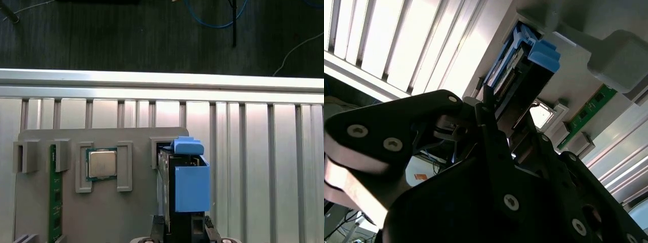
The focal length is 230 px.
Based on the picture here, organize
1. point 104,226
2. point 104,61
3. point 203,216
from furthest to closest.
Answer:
point 104,61, point 104,226, point 203,216

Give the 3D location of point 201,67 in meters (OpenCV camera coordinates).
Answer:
(0.196, -0.270, 1.121)

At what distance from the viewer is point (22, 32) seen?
111.1 cm

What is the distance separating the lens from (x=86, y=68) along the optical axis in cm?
110.0

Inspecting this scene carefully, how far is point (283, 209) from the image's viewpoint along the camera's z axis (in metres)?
0.285

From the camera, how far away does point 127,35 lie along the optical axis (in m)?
1.122

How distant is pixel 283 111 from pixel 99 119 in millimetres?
241

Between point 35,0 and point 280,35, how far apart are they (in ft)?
4.080

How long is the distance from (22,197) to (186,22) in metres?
1.093

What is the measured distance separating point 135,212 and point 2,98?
21.3 cm

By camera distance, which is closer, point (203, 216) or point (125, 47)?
point (203, 216)

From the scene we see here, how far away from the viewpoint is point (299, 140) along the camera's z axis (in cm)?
29.7

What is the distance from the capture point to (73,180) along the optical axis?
0.885ft

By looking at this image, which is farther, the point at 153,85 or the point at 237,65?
the point at 237,65

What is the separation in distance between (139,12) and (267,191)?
42.89 inches

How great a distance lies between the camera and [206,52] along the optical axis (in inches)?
44.47

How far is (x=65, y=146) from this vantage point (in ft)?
0.859

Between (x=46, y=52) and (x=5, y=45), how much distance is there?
19.6 cm

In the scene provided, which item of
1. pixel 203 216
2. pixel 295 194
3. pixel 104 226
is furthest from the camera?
pixel 295 194

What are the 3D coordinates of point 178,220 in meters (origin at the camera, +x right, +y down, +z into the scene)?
(0.010, 0.057, 0.126)

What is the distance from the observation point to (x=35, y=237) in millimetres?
259

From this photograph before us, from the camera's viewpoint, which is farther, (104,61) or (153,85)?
(104,61)

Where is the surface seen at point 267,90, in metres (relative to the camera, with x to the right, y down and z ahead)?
(0.143, -0.043, 0.303)
